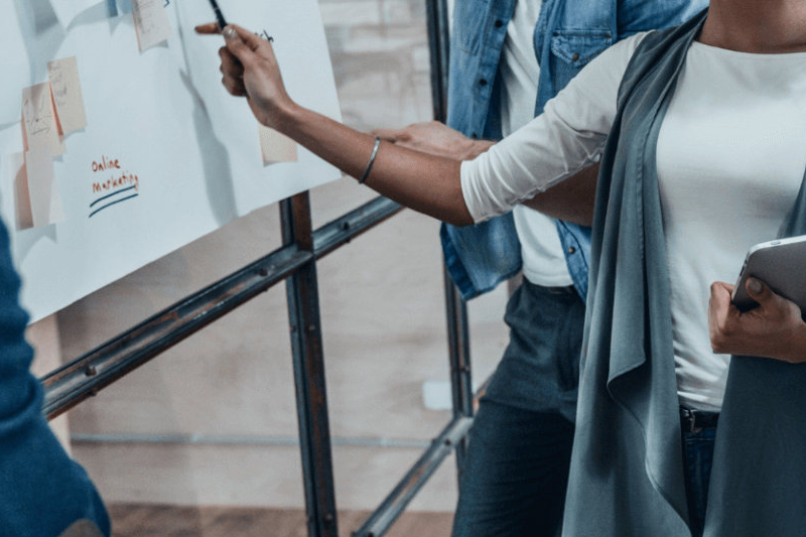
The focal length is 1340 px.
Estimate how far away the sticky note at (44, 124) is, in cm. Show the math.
Edge pixels: (40, 83), (57, 157)
Real size ≈ 6.6 cm
Size in pixels = √((57 - 40)² + (157 - 83)²) = 76 px
Depth = focal length × real size / size in pixels = 1340 × 6.6 / 76 = 116.4 cm
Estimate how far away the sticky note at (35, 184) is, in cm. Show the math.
Edge pixels: (29, 150), (41, 227)
Real size ≈ 6.6 cm
Size in pixels = √((41 - 29)² + (227 - 150)²) = 78 px
Depth = focal length × real size / size in pixels = 1340 × 6.6 / 78 = 113.4 cm
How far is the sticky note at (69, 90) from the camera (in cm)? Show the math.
Edge pixels: (61, 58), (73, 133)
Real size ≈ 6.8 cm
Size in pixels = √((73 - 61)² + (133 - 58)²) = 76 px
Depth = focal length × real size / size in pixels = 1340 × 6.8 / 76 = 119.9 cm
